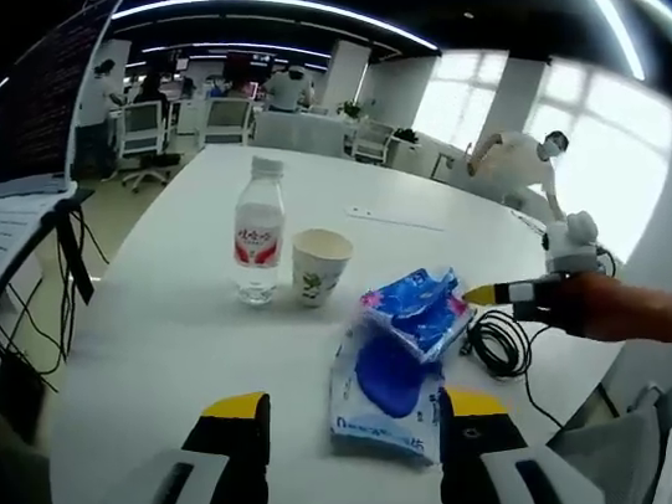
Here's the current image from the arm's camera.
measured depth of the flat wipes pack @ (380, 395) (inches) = 9.5
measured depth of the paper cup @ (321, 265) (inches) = 11.4
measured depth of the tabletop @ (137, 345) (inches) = 8.0
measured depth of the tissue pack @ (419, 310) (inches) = 11.2
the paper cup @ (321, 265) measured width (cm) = 6.2
